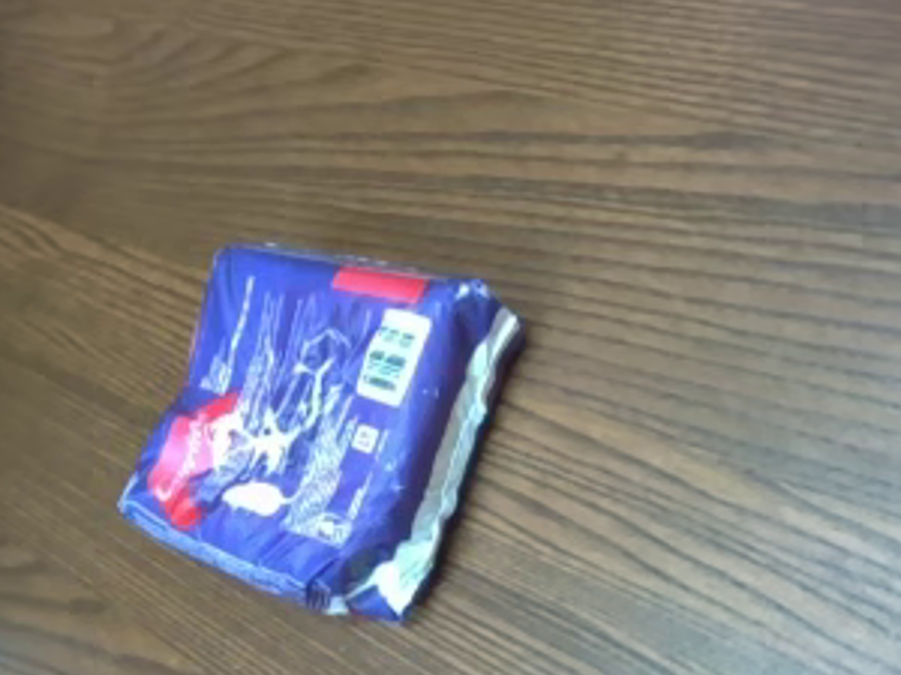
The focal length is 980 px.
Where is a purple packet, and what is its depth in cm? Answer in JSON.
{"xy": [310, 445], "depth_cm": 35.5}
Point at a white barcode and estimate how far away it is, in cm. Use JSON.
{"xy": [391, 358], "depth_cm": 34.7}
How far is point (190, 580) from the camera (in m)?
0.442
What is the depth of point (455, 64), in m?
0.439
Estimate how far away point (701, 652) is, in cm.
33.1
